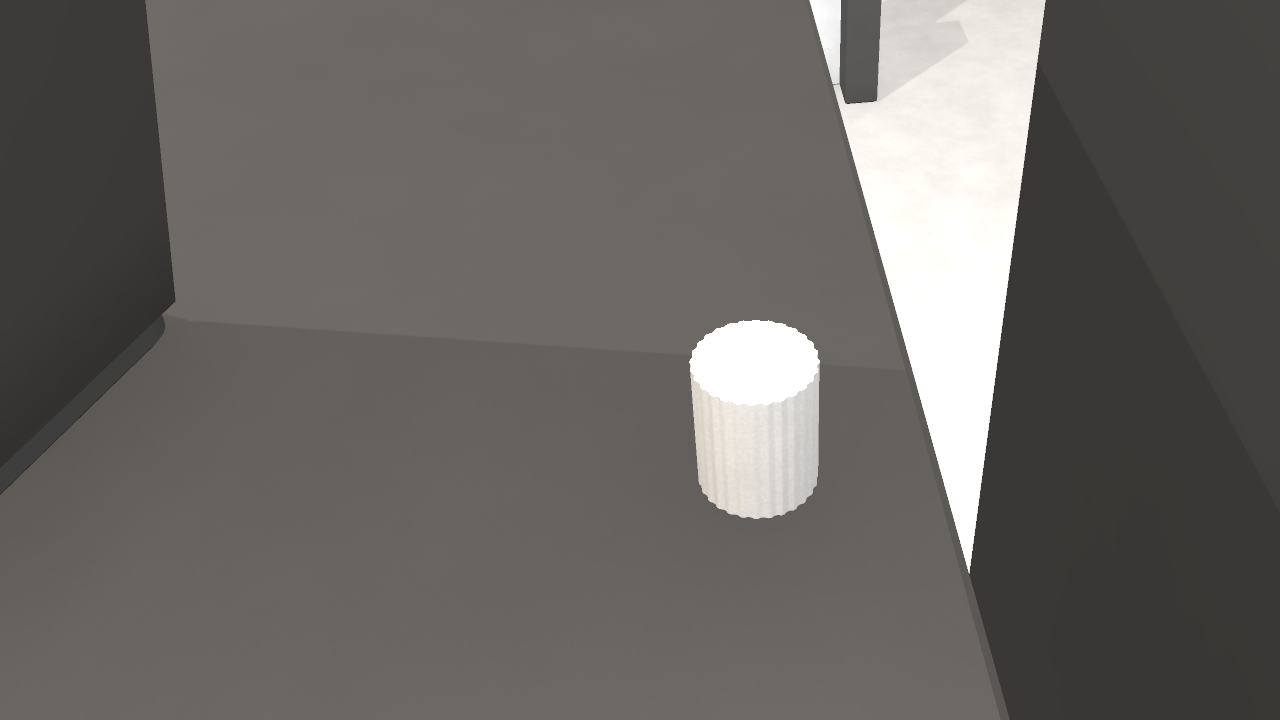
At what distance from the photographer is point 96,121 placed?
24.9cm

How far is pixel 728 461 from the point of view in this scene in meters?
0.243

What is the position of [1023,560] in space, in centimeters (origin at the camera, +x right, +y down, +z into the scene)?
(25.4, 13.3, 85.0)

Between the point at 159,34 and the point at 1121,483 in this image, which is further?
the point at 1121,483

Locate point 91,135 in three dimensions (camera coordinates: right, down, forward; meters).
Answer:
(-0.107, -0.044, 0.249)

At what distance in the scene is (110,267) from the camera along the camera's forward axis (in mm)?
275

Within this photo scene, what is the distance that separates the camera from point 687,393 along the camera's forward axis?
0.280 metres

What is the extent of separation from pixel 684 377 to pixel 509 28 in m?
0.183

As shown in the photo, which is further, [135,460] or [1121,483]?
[1121,483]

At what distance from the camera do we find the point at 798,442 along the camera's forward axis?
241 mm

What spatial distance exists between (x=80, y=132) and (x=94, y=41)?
1.8 centimetres

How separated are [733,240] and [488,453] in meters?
0.090

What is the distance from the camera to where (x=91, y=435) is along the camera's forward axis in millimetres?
286

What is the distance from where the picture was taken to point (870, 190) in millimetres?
1867

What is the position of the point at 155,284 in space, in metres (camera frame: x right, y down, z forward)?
(-0.112, -0.017, 0.296)

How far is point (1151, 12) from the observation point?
55.4 cm

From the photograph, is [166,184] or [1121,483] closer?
[166,184]

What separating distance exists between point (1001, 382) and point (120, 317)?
0.688 metres

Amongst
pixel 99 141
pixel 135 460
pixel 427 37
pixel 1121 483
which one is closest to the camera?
pixel 99 141

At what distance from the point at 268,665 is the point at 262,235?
0.142 metres

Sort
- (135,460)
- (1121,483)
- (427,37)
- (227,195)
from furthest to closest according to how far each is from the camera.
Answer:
(1121,483), (427,37), (227,195), (135,460)

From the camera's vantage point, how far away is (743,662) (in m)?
0.226

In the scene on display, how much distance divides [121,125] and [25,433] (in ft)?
0.228
